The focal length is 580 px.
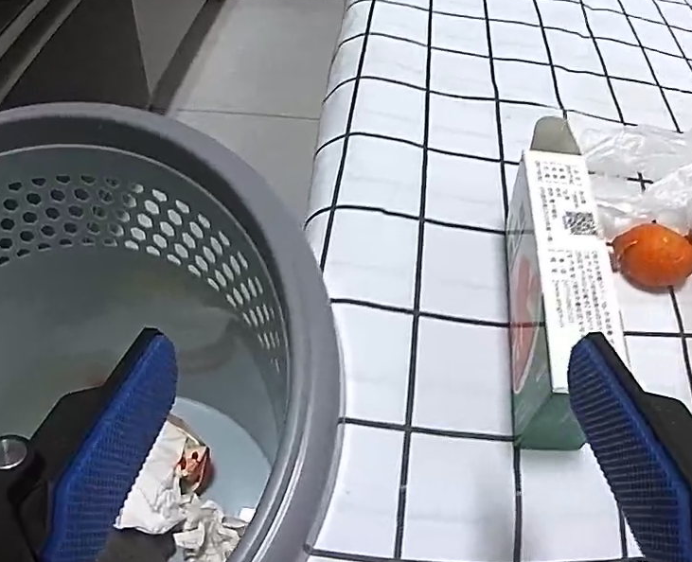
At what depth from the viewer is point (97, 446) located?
0.080m

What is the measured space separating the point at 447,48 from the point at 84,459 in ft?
1.045

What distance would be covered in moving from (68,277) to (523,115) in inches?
10.96

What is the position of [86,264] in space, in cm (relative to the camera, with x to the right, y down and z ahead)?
(-15.1, -0.5, 31.6)

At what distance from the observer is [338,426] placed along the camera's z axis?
190 millimetres

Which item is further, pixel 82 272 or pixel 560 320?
pixel 82 272

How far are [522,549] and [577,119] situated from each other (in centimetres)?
22.5

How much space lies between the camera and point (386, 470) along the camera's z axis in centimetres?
18.5

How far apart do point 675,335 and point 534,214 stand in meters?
0.094

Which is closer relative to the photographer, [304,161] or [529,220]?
[529,220]

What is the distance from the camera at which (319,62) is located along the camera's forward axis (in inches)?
40.34

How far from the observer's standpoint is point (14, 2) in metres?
0.414

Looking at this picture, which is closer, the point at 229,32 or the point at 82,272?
the point at 82,272

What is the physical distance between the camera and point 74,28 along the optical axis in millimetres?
536

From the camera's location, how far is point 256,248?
0.223 m

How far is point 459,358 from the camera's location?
8.31 inches

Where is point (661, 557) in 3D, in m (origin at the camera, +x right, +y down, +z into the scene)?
(0.044, 0.042, 0.068)

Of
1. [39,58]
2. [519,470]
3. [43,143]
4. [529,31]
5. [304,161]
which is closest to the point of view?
[519,470]

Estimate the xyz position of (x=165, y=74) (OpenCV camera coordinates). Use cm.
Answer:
(-31.3, -34.2, 90.9)

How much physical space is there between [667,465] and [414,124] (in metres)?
0.234

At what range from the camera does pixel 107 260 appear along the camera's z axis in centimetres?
31.5

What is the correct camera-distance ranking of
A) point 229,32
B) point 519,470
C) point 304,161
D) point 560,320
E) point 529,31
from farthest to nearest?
point 229,32, point 304,161, point 529,31, point 519,470, point 560,320

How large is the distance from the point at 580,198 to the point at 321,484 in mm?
129
